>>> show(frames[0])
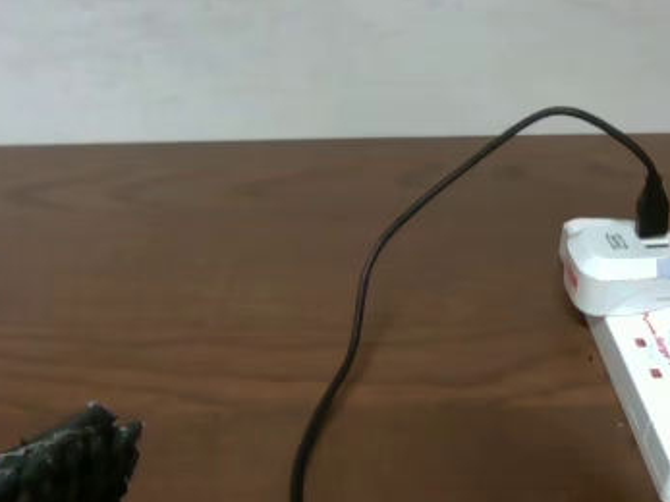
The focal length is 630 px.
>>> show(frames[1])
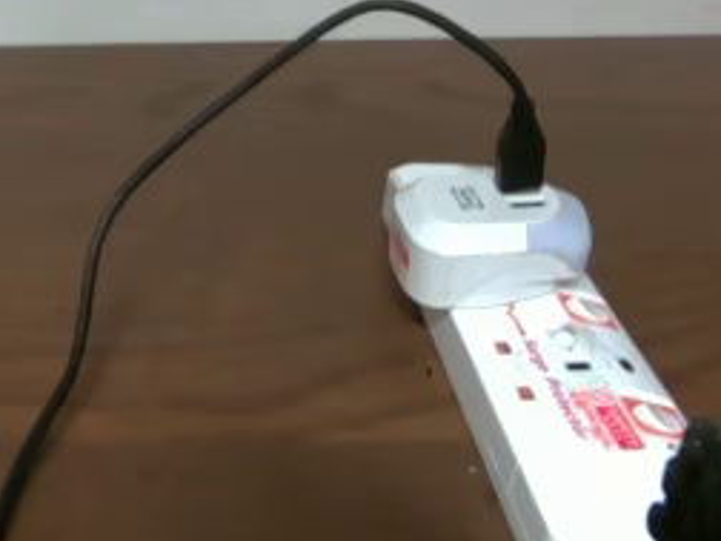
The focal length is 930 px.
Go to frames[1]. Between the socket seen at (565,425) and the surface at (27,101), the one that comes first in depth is the socket seen at (565,425).
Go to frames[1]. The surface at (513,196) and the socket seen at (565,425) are 3.5 in apart.
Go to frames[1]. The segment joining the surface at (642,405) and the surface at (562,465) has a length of 1.7 in.
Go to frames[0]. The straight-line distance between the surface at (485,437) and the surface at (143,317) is 8.9 in.
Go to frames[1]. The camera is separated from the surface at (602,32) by 26.0 in.
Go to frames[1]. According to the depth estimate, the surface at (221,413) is 13.4 in from the camera.
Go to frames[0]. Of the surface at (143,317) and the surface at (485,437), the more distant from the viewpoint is the surface at (143,317).
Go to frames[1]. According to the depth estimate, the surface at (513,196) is 14.3 in from the camera.
